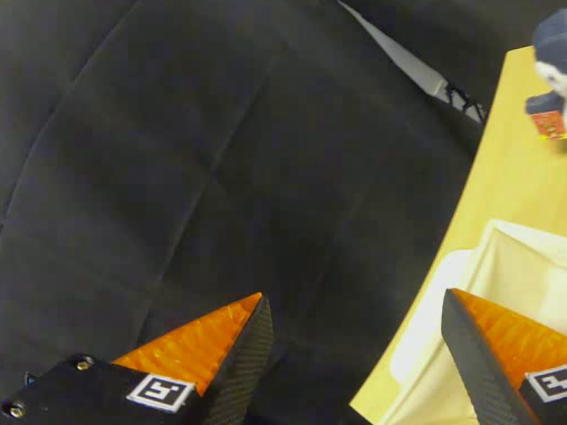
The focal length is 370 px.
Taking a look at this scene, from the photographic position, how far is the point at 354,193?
35.57 inches

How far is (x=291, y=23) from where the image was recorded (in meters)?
0.771

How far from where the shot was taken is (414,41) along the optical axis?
0.803m

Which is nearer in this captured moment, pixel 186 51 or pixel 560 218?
pixel 560 218

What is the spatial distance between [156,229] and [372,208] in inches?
20.90

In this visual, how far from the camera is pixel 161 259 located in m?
0.773

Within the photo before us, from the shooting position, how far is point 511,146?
1.621ft

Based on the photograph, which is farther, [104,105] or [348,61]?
[348,61]

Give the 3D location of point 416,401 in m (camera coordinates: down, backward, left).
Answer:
(0.194, -0.264, -0.101)

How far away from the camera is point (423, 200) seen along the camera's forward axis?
98.0 centimetres

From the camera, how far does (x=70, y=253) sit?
701 mm

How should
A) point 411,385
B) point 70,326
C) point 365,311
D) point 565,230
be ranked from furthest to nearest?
point 365,311
point 70,326
point 565,230
point 411,385

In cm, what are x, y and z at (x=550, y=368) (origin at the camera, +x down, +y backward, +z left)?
(5.5, -7.3, -6.8)

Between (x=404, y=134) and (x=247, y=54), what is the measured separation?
0.483 metres

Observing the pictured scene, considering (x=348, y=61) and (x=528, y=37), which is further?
(x=348, y=61)

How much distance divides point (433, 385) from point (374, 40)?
3.131 ft

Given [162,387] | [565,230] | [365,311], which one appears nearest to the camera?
[162,387]

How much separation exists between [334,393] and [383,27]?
1193 millimetres

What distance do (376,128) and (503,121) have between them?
0.398 meters

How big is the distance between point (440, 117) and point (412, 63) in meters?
0.207

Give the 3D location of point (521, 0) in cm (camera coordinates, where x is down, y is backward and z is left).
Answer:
(-44.3, -46.0, -43.1)

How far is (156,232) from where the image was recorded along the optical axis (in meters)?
0.764

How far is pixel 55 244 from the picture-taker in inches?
27.02
